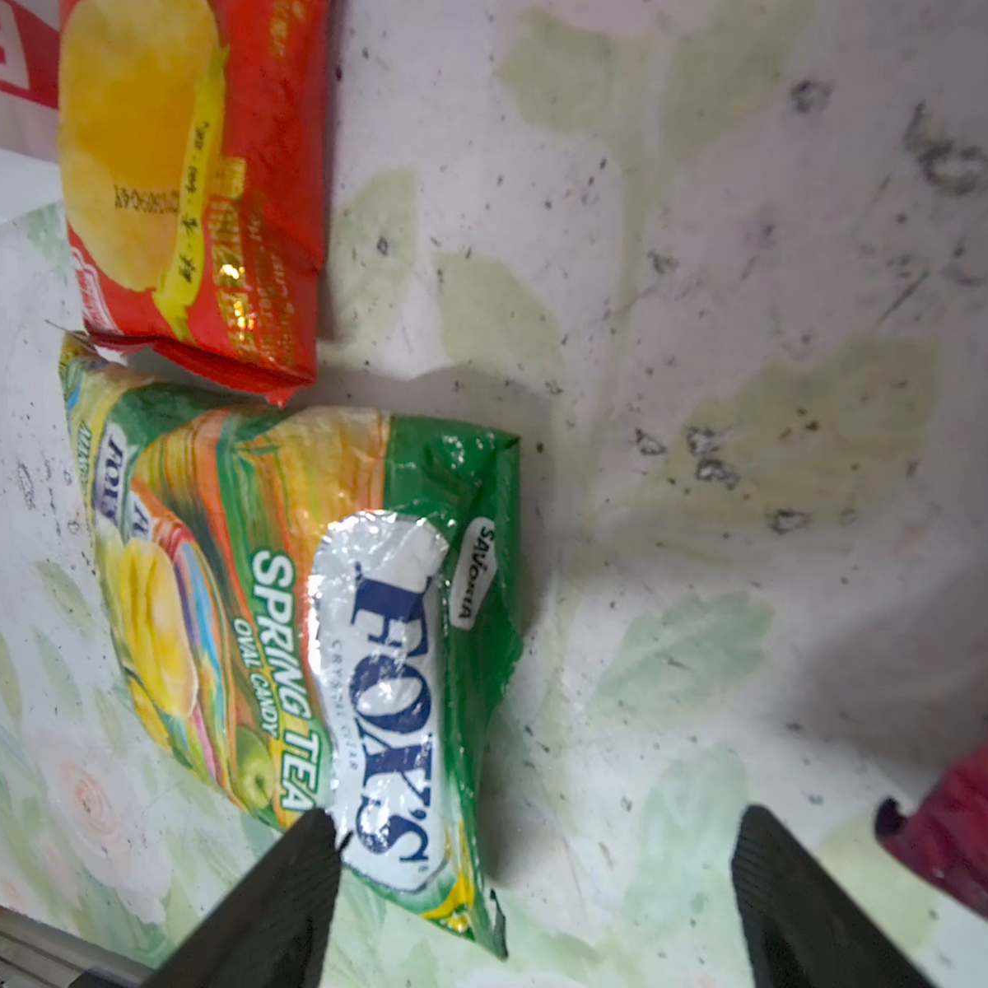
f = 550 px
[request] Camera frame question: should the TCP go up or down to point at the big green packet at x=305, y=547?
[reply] up
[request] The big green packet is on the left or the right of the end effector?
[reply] left
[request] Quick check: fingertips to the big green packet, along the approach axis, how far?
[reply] about 4.4 cm
